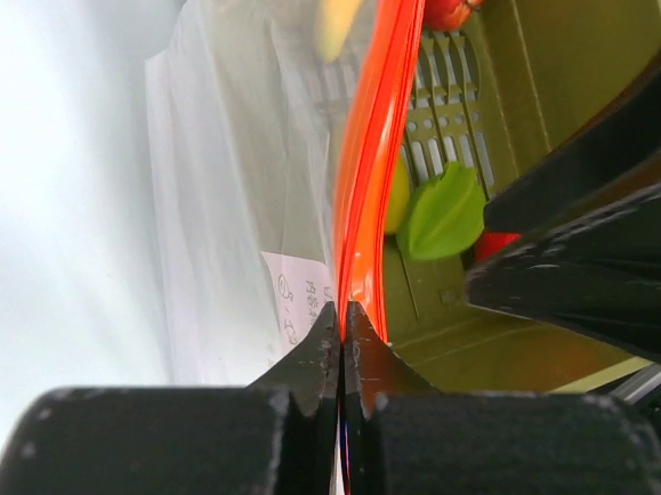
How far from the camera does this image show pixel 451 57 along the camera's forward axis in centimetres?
39.3

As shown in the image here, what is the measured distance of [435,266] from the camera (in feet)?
1.248

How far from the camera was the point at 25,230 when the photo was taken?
1.049 feet

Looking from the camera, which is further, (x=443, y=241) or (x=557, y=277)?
(x=443, y=241)

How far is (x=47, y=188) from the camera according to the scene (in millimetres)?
325

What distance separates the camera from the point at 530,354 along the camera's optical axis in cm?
27.9

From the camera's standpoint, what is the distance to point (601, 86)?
0.323 metres

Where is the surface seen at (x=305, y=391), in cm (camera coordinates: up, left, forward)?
(-2.5, 0.4, 7.6)

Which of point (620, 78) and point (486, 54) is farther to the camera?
point (486, 54)

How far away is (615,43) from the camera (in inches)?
12.04

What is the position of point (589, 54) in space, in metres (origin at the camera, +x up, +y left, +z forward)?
(0.146, -0.195, 0.324)

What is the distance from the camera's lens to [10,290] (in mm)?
314

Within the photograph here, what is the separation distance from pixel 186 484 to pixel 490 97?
433mm

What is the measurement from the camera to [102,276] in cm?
32.9

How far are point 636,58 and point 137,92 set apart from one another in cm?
36.4

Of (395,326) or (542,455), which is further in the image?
(395,326)

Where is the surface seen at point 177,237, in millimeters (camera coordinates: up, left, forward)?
(8, 122, 356)

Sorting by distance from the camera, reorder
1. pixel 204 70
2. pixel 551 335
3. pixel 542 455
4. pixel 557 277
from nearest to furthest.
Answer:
pixel 542 455, pixel 557 277, pixel 551 335, pixel 204 70

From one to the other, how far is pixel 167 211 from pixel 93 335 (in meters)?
0.107

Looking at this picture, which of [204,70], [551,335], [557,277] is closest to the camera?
[557,277]

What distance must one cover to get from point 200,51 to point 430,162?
0.691 feet

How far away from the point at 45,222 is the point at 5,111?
0.276 ft

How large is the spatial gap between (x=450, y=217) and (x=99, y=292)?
274 mm
